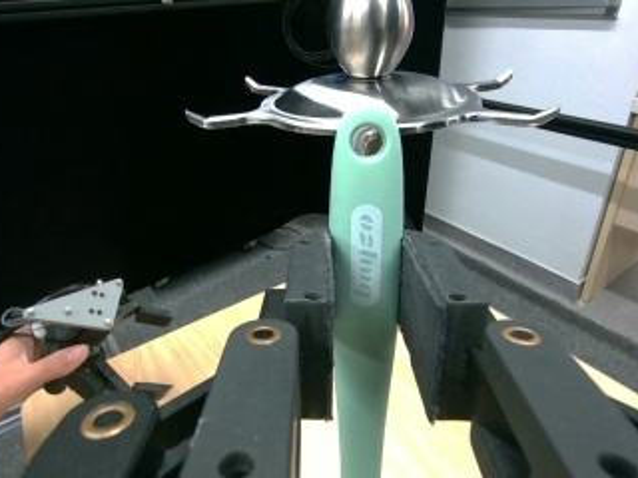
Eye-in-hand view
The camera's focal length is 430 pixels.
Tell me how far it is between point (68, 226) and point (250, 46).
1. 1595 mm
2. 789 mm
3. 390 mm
2.
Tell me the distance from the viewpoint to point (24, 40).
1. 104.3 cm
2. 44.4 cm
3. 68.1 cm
1.
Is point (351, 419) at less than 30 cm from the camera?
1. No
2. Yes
2.
